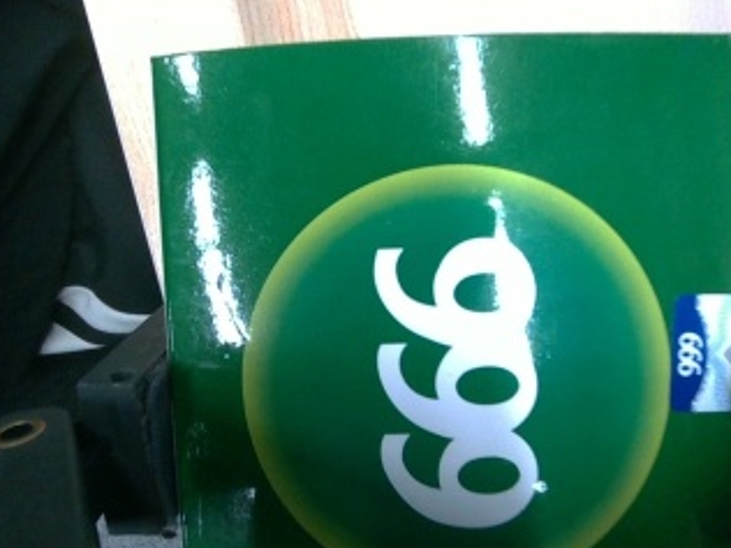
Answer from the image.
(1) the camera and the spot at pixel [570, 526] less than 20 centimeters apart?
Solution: Yes
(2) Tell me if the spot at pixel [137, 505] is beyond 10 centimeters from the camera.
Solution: No
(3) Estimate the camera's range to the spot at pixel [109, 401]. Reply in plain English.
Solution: Estimated at 7 centimeters.
